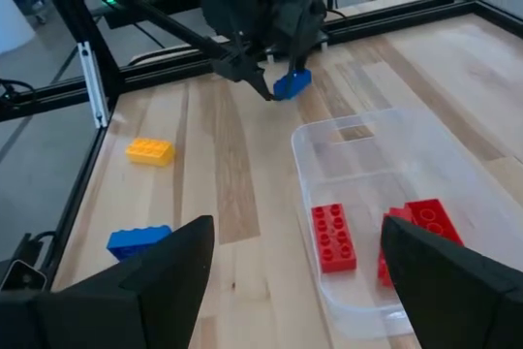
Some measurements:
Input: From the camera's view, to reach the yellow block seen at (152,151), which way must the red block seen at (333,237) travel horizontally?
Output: left
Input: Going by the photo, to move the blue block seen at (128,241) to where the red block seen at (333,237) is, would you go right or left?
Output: right
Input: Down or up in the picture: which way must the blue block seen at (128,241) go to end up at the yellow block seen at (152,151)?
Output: up
